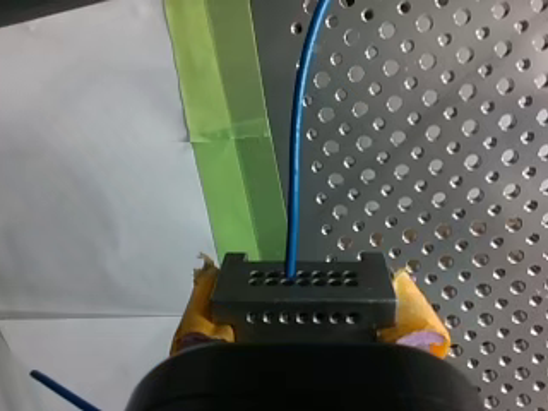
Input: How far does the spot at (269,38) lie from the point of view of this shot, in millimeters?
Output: 301 millimeters.
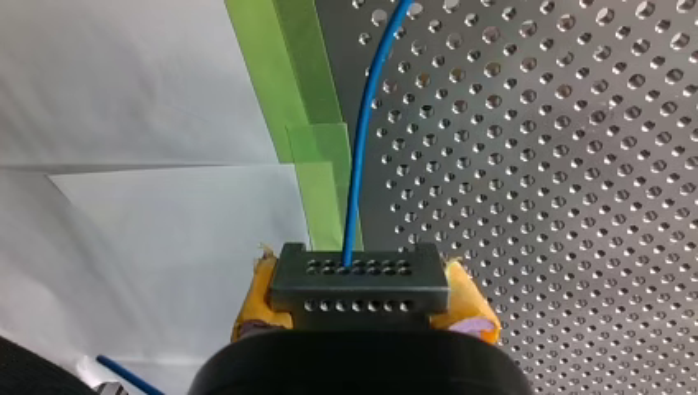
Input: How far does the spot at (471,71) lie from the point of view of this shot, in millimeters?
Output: 294 millimeters.
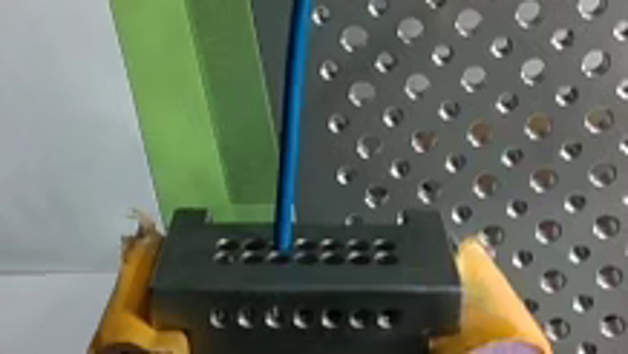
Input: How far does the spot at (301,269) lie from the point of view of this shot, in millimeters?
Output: 116 millimeters.
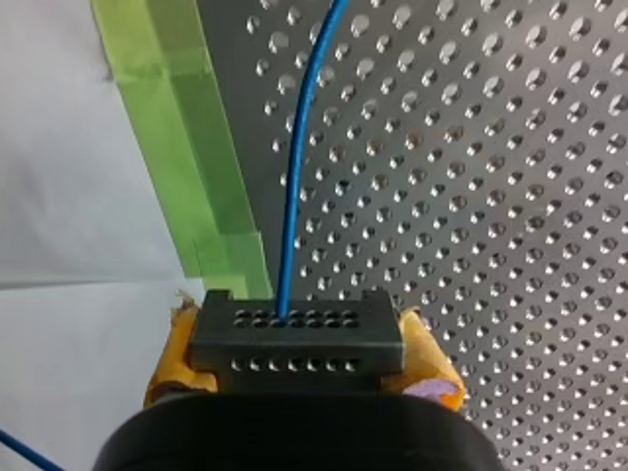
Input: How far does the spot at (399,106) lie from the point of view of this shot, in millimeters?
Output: 305 millimeters.
